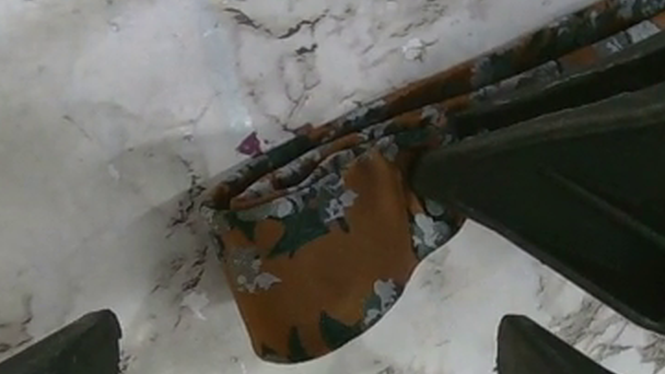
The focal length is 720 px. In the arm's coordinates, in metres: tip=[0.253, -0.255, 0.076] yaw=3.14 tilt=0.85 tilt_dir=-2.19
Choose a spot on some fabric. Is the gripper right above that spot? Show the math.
Fabric: at (323, 231)
Going straight down, the gripper lands at: (257, 303)
Gap right in the image ~ 0.017 m
Gap up in the image ~ 0.015 m
Image right, in the arm's axes = (cos(yaw), sin(yaw)) = (cos(3.14), sin(3.14)) = (-1.000, 0.002)
Image up, in the arm's axes = (-sin(yaw), cos(yaw)) = (-0.002, -1.000)
Move = gap right * image right + gap up * image up = 0.017 * (-1.000, 0.002) + 0.015 * (-0.002, -1.000) = (-0.017, -0.015) m
Target = tip + move = (0.253, -0.255) + (-0.017, -0.015) = (0.236, -0.270) m
Length of the move = sqrt((-0.017)**2 + (-0.015)**2) = 0.023 m
Lined up (within 0.02 m)? 0.023 >= 0.02, so no
